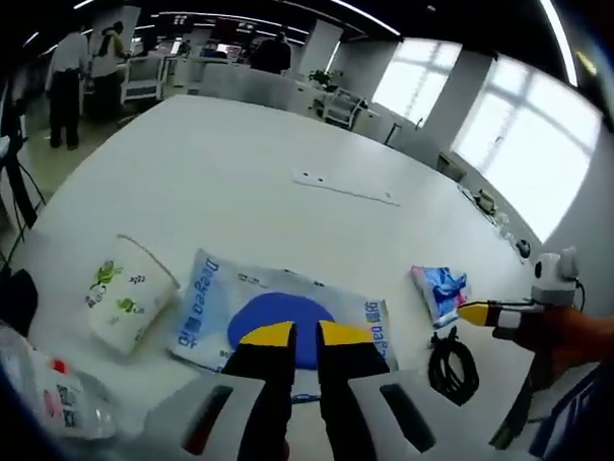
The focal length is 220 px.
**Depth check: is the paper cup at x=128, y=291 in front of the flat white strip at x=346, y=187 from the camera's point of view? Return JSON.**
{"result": true}

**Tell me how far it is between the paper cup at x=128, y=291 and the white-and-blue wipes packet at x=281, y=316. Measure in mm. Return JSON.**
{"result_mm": 134}

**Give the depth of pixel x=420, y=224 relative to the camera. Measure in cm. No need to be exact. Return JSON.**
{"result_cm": 47}

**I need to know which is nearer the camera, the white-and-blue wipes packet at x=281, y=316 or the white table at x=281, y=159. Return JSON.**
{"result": "white-and-blue wipes packet"}

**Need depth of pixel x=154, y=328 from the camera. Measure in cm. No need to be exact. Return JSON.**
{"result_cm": 14}

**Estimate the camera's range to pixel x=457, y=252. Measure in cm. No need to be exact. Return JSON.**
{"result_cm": 45}

